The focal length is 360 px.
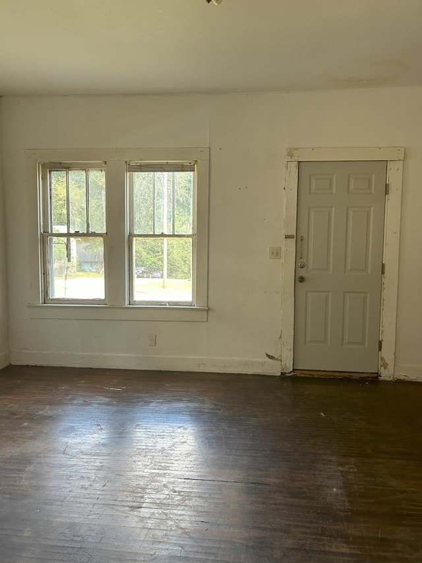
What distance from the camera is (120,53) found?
8.75ft

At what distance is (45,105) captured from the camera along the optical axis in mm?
3561

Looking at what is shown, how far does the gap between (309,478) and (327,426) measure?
637mm

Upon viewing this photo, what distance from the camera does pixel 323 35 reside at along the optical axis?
2.39m

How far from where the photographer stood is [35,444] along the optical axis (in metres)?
2.31

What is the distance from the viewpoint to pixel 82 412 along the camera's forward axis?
9.02 ft

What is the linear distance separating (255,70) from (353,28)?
32.5 inches

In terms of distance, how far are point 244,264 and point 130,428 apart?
70.6 inches

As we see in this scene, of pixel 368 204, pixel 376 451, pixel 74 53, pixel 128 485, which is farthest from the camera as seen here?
pixel 368 204

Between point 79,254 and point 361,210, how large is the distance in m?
2.80

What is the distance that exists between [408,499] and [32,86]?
4189mm

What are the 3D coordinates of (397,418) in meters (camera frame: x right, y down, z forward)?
(1.38, 1.02, 2.70)

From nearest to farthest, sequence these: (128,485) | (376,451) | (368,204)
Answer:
(128,485)
(376,451)
(368,204)

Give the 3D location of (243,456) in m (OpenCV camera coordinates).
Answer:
(0.20, 1.06, 2.20)

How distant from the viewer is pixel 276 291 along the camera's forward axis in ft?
11.6

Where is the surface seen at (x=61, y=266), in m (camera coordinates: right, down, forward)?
(-1.55, -0.16, 3.77)

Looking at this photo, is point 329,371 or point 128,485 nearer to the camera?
point 128,485

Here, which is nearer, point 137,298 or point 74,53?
point 74,53

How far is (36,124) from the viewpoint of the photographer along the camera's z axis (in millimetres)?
3588

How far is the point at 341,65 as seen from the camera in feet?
9.27

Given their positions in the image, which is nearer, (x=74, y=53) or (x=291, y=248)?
(x=74, y=53)

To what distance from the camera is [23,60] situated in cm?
280

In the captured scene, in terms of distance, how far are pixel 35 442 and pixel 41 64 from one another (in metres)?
2.82
